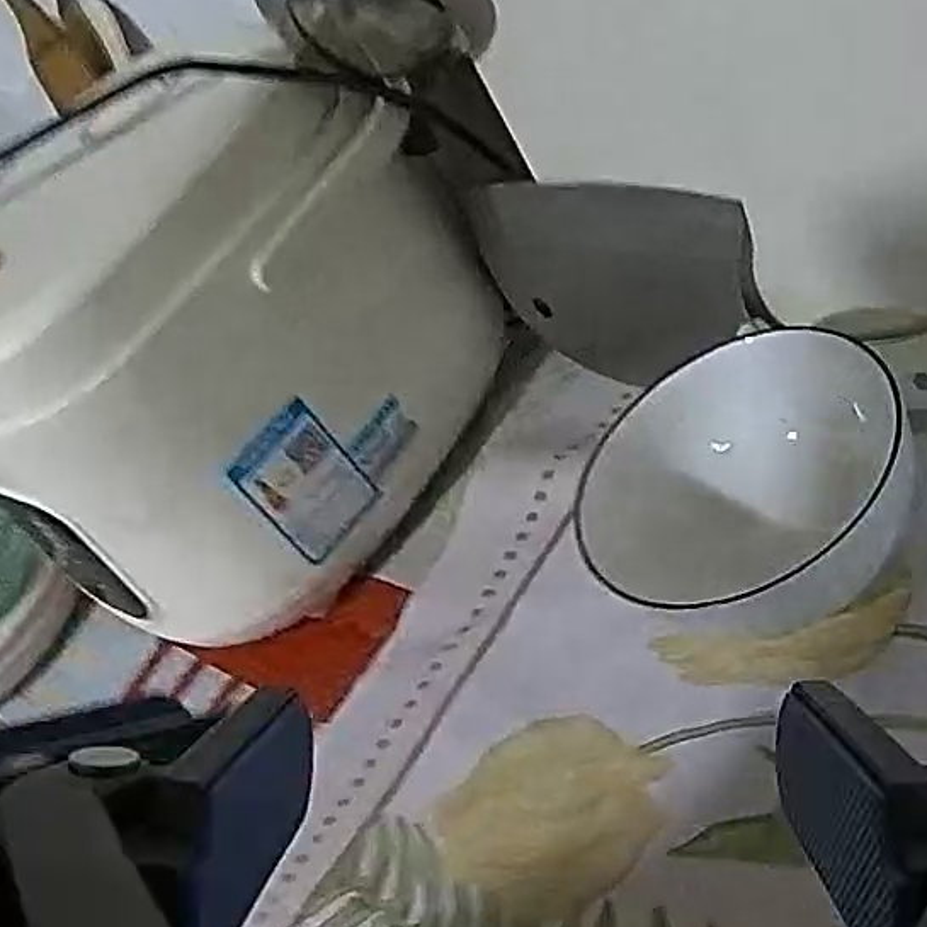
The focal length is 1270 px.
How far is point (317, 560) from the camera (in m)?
0.56
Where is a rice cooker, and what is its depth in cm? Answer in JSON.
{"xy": [213, 334], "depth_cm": 50.1}
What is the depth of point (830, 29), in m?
0.41
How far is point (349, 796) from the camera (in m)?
0.49
